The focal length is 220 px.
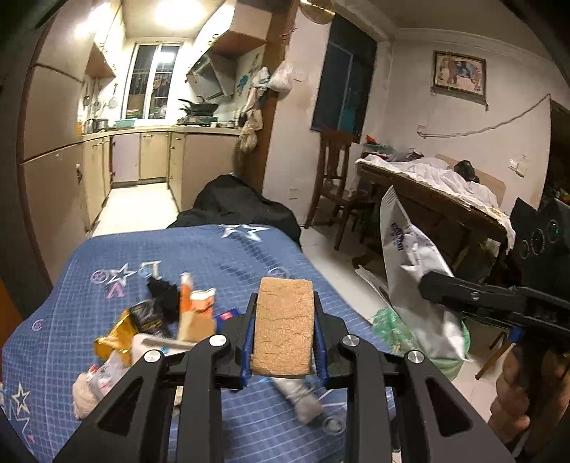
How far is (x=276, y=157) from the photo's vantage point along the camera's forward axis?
153.2cm

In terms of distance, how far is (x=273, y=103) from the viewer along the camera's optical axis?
1.31 meters

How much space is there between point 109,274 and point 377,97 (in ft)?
8.53

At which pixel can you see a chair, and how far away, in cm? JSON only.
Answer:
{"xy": [335, 171], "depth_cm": 185.8}

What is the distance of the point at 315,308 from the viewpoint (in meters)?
0.11

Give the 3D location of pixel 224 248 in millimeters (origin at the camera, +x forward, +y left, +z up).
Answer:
(495, 139, -11)

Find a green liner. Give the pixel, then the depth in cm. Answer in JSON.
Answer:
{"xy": [392, 328], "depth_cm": 38.8}

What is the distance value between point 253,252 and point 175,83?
3427 mm

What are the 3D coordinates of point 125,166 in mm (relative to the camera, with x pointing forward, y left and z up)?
(2196, 2109, 1028)

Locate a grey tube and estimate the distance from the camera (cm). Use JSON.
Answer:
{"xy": [301, 399], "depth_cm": 21.5}

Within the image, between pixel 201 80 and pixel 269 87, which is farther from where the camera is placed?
pixel 201 80

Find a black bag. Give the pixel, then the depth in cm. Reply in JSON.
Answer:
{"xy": [242, 203], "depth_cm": 138.0}

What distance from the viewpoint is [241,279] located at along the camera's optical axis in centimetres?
41.6

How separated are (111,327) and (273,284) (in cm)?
30.9

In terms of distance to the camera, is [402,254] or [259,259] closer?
[402,254]

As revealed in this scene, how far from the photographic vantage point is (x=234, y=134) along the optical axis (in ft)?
4.99

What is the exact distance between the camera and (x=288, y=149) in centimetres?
155.8

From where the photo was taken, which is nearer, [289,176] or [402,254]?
[402,254]

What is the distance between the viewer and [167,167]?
8.197 feet

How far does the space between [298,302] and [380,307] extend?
125.7 centimetres

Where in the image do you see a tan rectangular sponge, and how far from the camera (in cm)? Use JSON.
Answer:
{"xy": [283, 326], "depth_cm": 9.8}

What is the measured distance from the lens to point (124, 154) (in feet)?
6.93

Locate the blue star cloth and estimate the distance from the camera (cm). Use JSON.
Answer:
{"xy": [221, 256], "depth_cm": 46.6}
